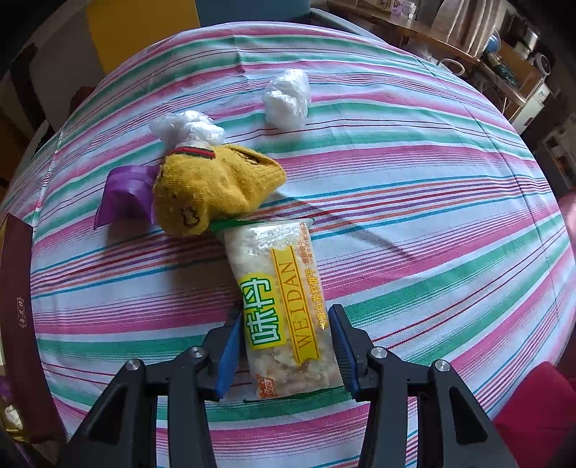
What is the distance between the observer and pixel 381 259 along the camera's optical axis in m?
0.14

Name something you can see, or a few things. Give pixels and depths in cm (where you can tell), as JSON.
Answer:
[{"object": "clear snack packet", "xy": [277, 288]}, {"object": "dark red lid", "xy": [18, 306]}, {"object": "mustard sock", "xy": [212, 187], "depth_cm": 10.5}, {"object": "crumpled white bag", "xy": [187, 130], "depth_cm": 14.0}, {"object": "purple wrapper", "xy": [122, 194], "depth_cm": 12.1}]

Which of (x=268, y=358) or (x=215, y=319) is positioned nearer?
(x=268, y=358)

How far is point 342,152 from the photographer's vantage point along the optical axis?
6.46 inches

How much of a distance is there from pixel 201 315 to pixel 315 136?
0.16m

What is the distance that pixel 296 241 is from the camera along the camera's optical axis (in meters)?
0.12

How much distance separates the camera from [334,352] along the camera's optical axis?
0.10 m

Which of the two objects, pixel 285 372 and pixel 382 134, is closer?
pixel 285 372

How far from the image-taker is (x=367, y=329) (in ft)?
0.39

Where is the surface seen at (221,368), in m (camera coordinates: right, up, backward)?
(-0.024, -0.044, -0.072)

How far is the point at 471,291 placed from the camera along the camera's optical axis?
123mm

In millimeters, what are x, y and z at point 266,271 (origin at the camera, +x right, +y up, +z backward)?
(-10, -10, -111)

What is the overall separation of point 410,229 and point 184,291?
0.16 metres

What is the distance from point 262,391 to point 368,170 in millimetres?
167

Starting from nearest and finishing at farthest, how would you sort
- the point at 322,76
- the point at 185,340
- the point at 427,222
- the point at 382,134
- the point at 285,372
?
the point at 285,372 < the point at 185,340 < the point at 427,222 < the point at 382,134 < the point at 322,76

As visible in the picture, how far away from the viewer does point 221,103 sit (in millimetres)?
188

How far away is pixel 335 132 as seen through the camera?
17.1 cm

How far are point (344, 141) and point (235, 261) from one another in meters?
0.14
